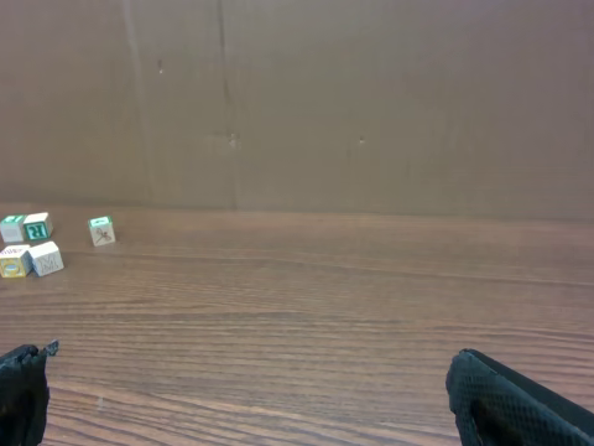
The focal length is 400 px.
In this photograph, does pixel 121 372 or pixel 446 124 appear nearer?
pixel 121 372

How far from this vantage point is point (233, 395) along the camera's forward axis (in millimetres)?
313

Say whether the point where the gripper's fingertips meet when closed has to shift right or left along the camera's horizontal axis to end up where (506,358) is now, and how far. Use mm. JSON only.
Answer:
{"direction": "right", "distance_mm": 185}

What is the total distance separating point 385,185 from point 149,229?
35.9cm

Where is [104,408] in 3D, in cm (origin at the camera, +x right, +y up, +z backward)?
(-15.0, -14.5, -29.9)

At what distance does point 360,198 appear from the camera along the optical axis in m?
0.622

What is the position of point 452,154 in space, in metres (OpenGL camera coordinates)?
(0.213, 0.095, -0.578)

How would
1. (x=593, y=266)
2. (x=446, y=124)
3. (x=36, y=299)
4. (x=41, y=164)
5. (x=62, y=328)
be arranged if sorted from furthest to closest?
(x=41, y=164), (x=446, y=124), (x=593, y=266), (x=36, y=299), (x=62, y=328)

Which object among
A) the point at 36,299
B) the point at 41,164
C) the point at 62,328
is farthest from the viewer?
the point at 41,164

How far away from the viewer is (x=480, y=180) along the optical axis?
0.589m

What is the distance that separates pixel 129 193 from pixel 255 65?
312mm

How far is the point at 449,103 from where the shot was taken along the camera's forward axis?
55.0 centimetres

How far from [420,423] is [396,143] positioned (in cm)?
38.5

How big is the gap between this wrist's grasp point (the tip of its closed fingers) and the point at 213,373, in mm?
263

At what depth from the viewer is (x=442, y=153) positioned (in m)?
0.578

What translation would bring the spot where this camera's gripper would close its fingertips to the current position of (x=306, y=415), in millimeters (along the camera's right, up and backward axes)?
(16, -108, -204)

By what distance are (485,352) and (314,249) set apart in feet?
0.760

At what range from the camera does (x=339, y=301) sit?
427 mm

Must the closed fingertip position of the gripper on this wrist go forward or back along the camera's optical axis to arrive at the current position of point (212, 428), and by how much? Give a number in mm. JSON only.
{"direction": "forward", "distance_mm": 192}

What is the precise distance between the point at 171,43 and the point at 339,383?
49.7cm

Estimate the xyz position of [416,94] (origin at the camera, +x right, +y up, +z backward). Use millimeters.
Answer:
(157, 170, -549)

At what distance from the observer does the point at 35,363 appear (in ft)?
0.271

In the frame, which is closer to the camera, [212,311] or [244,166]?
[212,311]

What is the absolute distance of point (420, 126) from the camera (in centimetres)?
56.7

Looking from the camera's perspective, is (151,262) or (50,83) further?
(50,83)

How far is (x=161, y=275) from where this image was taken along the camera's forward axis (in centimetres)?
47.2

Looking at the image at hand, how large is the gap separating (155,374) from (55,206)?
49.6cm
